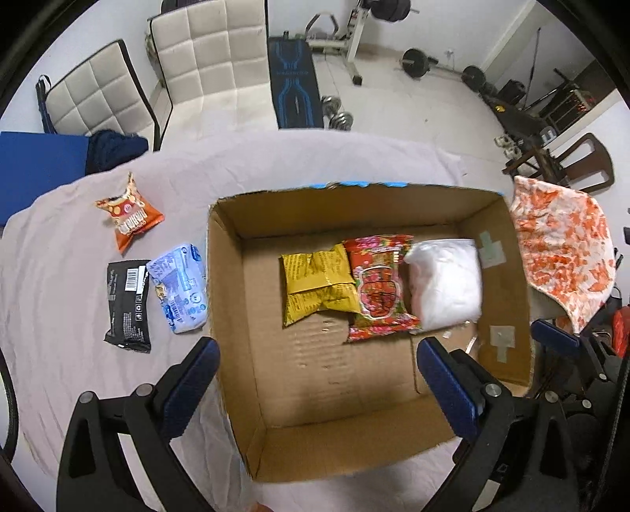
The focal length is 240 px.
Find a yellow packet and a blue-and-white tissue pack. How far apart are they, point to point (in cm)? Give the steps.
Yellow packet: pixel (320, 281), depth ≈ 23.9 cm
Blue-and-white tissue pack: pixel (178, 274), depth ≈ 23.7 cm
Gap in the image plane ≈ 15.8 cm
Depth gap = 23.9 − 23.7 = 0.2 cm
Distance = √(gap in the image plane² + depth gap²) = √(15.8² + 0.2²) = 15.8 cm
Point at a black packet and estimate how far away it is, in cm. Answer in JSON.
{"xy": [128, 278], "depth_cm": 24.7}
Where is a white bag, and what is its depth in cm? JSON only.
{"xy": [445, 271], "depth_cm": 24.1}
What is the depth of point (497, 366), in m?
0.24
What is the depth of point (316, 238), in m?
0.29
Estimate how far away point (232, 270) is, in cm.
22.9
